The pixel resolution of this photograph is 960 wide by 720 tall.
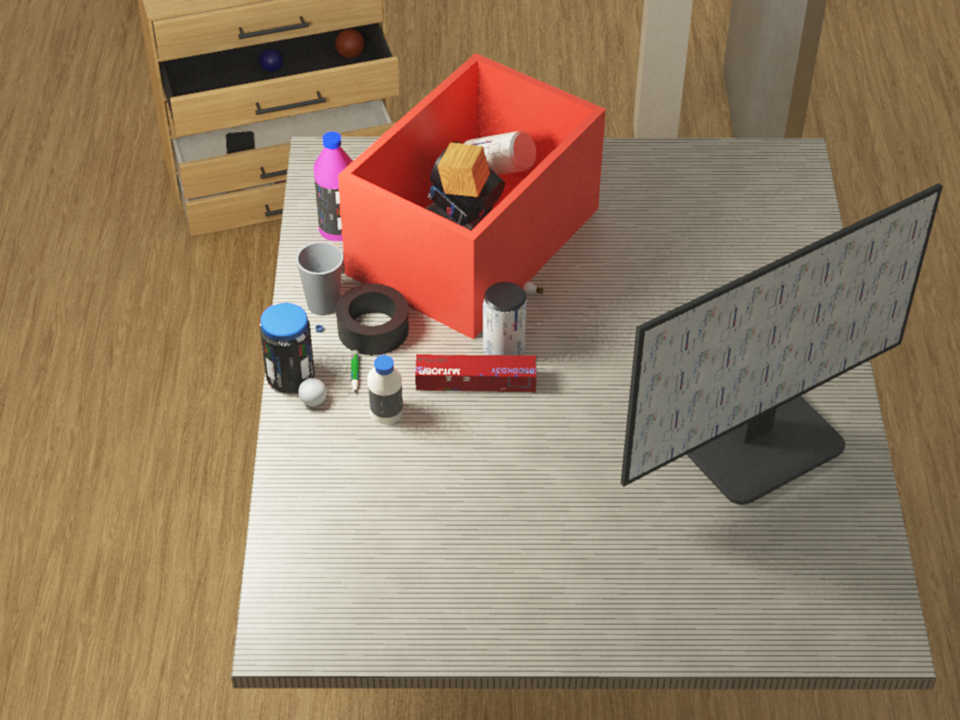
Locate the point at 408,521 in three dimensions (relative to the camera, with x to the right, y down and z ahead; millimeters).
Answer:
(-105, 237, 2573)

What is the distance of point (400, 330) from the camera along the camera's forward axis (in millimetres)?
2789

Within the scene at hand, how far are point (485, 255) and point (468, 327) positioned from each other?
14.3 centimetres

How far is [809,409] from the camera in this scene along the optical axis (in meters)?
2.712

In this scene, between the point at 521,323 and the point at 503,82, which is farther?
the point at 503,82

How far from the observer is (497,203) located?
3.040 m

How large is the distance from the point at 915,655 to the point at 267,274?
2.056 metres

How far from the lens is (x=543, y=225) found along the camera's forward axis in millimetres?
2865

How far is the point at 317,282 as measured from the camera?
2789mm

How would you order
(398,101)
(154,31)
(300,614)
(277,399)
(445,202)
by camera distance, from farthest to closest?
(398,101)
(154,31)
(445,202)
(277,399)
(300,614)

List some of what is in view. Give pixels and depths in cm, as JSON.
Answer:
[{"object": "box", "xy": [475, 373], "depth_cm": 272.3}]

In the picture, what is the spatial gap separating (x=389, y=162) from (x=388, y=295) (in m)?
0.220

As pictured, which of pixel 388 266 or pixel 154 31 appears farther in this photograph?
pixel 154 31

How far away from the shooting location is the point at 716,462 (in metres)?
2.639

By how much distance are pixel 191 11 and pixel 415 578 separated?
1.771 metres

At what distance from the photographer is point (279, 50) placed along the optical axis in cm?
404.5

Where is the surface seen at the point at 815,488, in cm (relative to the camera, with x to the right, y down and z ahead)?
(50.1, 19.2, 261.9)

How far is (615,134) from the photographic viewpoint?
4.400 m
